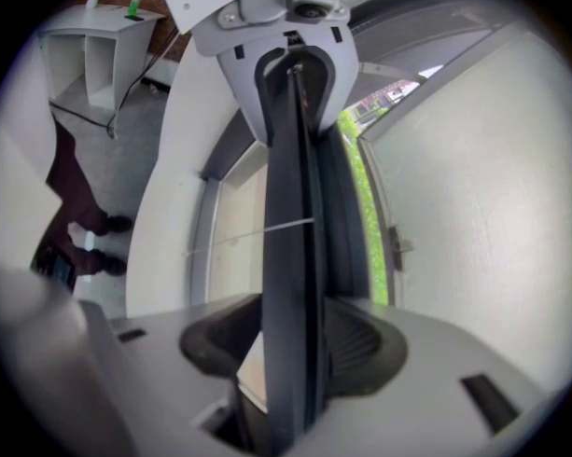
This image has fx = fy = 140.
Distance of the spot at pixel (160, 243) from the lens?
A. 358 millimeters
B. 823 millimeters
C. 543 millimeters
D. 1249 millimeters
C.
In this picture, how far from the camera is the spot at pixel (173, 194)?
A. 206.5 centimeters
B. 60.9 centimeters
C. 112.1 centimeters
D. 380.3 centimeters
B.
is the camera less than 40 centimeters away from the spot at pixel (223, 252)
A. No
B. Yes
A.
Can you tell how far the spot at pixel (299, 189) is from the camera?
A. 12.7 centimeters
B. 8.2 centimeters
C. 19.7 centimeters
A.
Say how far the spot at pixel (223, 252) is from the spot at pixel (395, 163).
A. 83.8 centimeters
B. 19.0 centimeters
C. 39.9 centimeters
A.
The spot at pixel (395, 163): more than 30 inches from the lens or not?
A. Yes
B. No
B.
